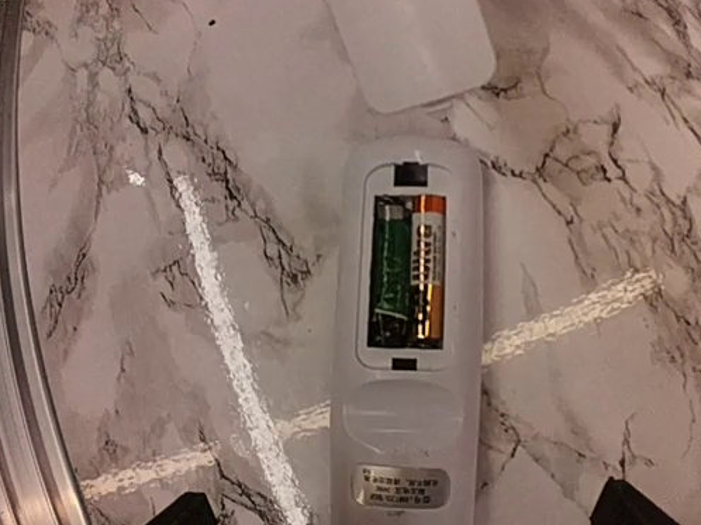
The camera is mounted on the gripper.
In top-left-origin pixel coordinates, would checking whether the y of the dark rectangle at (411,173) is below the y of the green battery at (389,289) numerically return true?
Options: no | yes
yes
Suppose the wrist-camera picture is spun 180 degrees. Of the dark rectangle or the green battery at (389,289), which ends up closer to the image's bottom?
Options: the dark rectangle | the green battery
the dark rectangle
